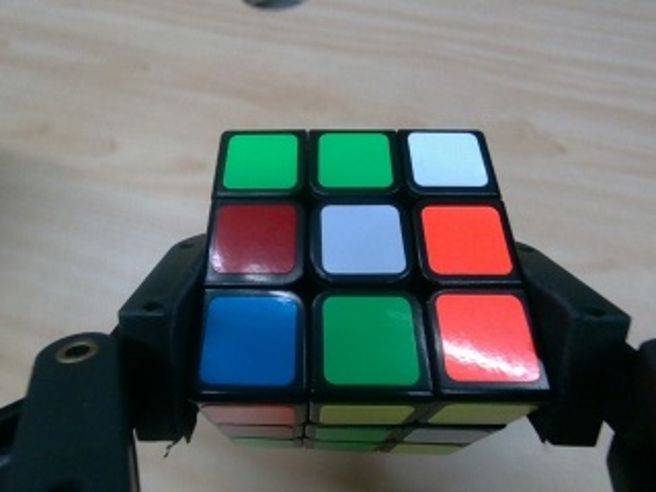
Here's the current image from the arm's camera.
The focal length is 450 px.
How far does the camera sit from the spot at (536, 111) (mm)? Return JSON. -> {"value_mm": 237}
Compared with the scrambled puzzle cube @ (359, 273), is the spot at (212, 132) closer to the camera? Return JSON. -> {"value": false}
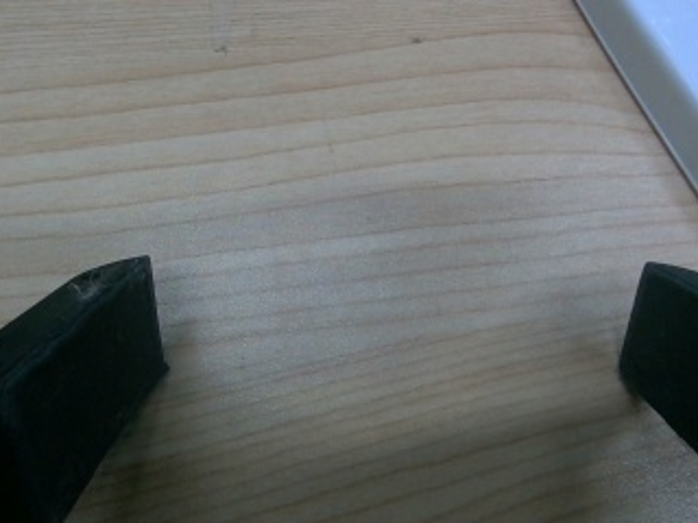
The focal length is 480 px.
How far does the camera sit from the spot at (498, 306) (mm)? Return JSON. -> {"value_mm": 101}
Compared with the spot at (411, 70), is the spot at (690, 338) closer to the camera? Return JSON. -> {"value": true}
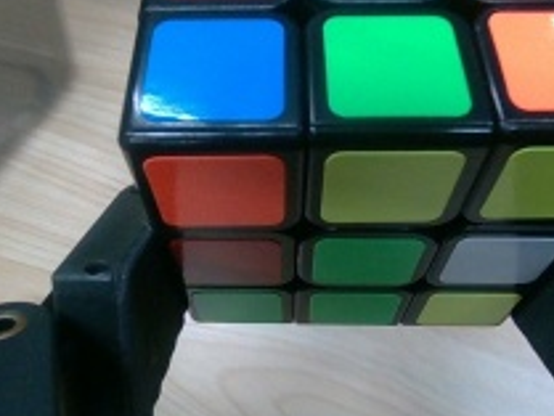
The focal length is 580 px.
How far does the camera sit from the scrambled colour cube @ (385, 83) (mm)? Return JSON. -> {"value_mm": 61}
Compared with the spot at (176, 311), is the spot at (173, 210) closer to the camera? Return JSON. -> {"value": true}
